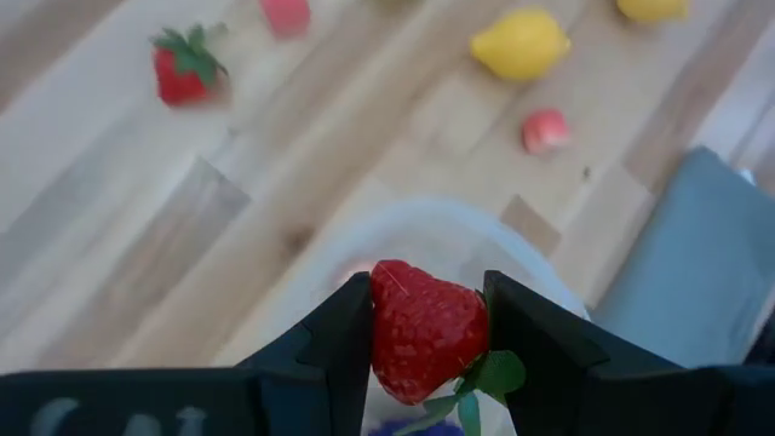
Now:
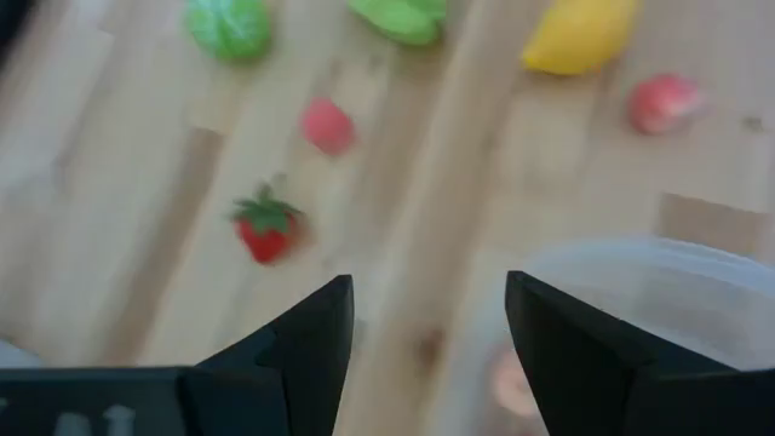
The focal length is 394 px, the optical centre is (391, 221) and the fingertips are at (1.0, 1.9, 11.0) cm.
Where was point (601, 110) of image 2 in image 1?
[506, 115]
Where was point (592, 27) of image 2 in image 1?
[530, 48]
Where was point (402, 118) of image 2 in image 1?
[355, 38]
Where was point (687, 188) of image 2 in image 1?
[529, 197]
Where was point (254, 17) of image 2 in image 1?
out of view
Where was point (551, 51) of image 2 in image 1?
[494, 49]
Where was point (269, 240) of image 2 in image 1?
[186, 81]
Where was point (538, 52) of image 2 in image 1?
[484, 44]
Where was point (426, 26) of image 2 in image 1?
out of view
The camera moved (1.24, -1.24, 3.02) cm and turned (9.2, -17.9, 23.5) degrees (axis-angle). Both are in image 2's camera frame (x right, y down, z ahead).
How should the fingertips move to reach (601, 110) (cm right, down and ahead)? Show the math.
Match in image 1: (506, 115)
Lens distortion: small
Without the rotation = (506, 115) rotated by (-9.2, 17.9, -23.5) degrees = (599, 104)
Disparity in y = 104 - 110 = -6 px, too small to triangulate
Depth by eye ~ 22.3 cm
Right of the camera ~ 12.0 cm
Down from the camera ~ -6.4 cm
From the fingertips = (right, down, depth) - fingertips = (12.0, -6.4, 22.3) - (1.0, 1.9, 11.0) = (11.0, -8.3, 11.3) cm
Between the fingers? no
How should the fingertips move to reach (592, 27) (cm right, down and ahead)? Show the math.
Match in image 1: (530, 48)
Lens distortion: small
Without the rotation = (530, 48) rotated by (-9.2, 17.9, -23.5) degrees = (590, 31)
Disparity in y = 31 - 27 = 4 px, too small to triangulate
Depth by eye ~ 19.6 cm
Right of the camera ~ 10.1 cm
Down from the camera ~ -9.8 cm
From the fingertips = (right, down, depth) - fingertips = (10.1, -9.8, 19.6) - (1.0, 1.9, 11.0) = (9.1, -11.7, 8.6) cm
Between the fingers? no
